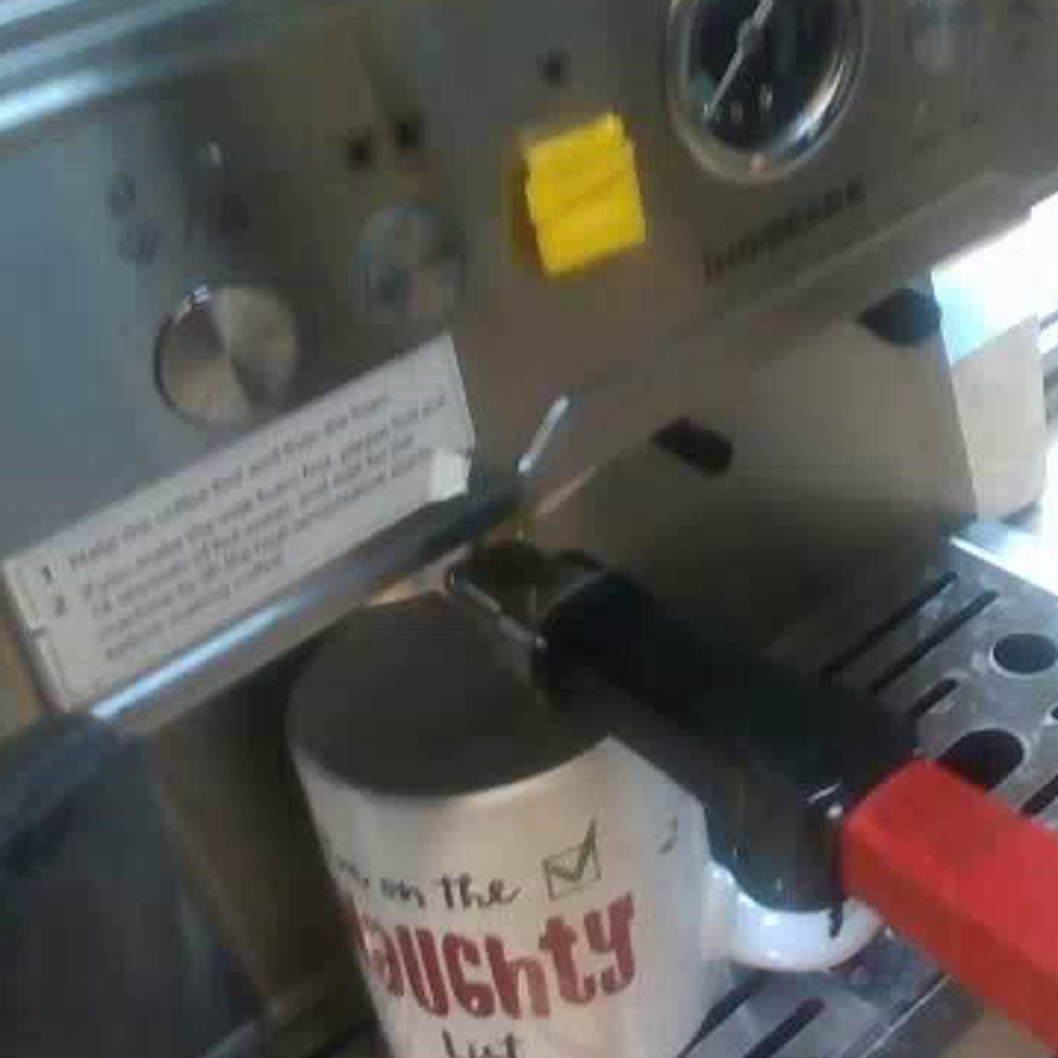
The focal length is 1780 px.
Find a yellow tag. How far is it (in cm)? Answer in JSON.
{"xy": [582, 193], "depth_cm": 26.7}
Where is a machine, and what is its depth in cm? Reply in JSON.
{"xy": [691, 95], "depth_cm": 28.1}
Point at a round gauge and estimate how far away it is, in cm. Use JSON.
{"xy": [764, 36], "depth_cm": 28.8}
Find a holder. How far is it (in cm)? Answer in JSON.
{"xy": [691, 685], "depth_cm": 28.7}
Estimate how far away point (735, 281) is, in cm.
30.1
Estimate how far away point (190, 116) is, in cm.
22.4
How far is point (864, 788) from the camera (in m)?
0.26
